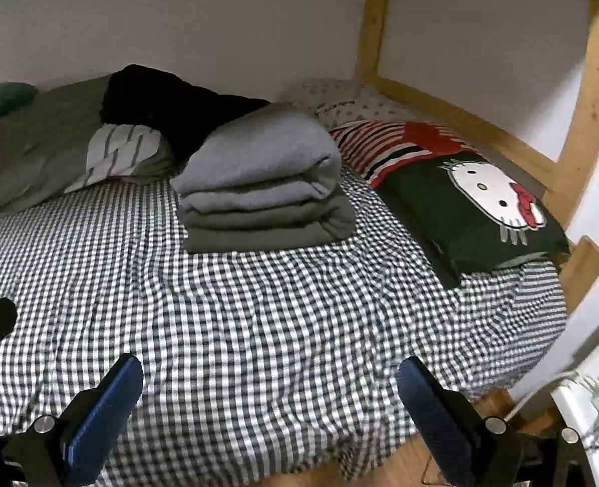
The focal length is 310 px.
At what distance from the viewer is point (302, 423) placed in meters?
0.32

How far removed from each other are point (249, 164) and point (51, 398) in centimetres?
41.0

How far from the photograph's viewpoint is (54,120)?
0.66m

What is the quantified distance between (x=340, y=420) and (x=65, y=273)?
453 mm

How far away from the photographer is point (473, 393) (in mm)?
410

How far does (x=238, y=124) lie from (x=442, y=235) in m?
0.41

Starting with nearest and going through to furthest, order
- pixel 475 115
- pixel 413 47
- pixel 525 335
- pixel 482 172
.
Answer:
pixel 525 335
pixel 482 172
pixel 475 115
pixel 413 47

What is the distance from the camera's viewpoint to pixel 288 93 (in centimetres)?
129.7

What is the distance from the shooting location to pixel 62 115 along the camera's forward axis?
68.5 cm

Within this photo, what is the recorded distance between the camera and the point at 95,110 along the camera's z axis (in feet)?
2.39

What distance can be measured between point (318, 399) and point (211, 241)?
0.27 m

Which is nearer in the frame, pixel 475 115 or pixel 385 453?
pixel 385 453

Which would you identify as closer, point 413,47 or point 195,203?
point 195,203

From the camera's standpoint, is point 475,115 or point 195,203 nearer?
point 195,203

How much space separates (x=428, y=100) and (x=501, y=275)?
0.74 m

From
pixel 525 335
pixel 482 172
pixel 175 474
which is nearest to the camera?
pixel 175 474

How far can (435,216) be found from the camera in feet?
1.83

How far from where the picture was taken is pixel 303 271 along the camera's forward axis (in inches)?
17.27

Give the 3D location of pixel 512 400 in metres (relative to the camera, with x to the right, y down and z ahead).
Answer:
(0.690, 0.463, 0.705)

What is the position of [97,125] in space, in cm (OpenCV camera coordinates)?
(-52.5, -33.2, 65.0)

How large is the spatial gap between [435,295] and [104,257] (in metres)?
0.53

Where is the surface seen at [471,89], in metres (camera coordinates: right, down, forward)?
(0.557, -0.503, 0.788)

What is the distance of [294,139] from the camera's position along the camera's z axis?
1.450 feet
